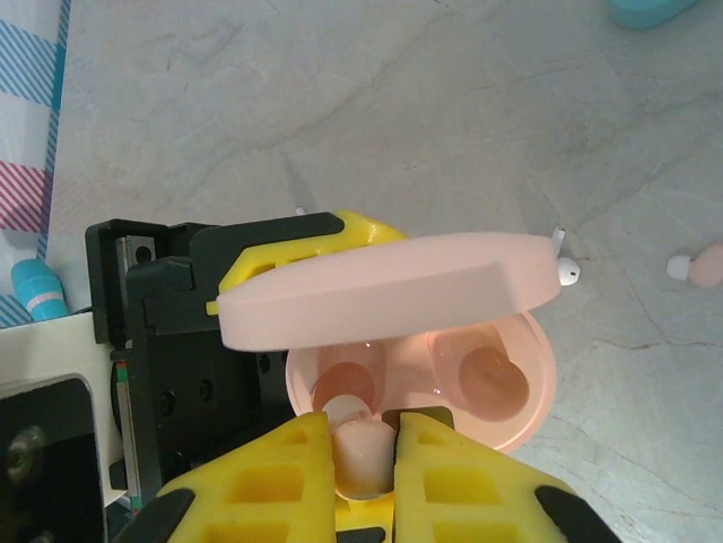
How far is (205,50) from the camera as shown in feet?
1.398

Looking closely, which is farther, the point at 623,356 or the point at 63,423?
the point at 623,356

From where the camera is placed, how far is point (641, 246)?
233 mm

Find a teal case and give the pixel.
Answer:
[650,9]

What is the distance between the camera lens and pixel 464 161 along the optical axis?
0.286 meters

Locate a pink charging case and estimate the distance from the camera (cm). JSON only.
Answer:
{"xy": [497, 385], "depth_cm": 9.5}

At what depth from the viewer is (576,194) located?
9.88 inches

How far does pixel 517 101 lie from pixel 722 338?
0.168 meters

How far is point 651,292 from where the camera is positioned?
23.0cm

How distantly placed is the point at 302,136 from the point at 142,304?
10.66 inches

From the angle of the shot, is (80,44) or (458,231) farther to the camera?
(80,44)

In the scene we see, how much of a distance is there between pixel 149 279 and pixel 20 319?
25.21 inches

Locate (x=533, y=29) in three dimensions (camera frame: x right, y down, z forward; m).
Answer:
(0.108, -0.147, 0.267)

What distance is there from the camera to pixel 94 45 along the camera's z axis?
53.5cm

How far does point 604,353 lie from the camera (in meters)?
0.240

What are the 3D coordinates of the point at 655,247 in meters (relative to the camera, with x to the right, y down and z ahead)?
(0.157, -0.014, 0.230)

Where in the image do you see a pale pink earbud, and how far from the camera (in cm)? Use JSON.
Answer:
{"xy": [362, 447], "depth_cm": 8.2}

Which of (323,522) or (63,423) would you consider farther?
(63,423)

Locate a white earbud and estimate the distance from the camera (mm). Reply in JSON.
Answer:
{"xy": [568, 269], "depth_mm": 243}

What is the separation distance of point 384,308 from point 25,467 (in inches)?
2.69

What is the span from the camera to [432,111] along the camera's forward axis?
0.299 meters
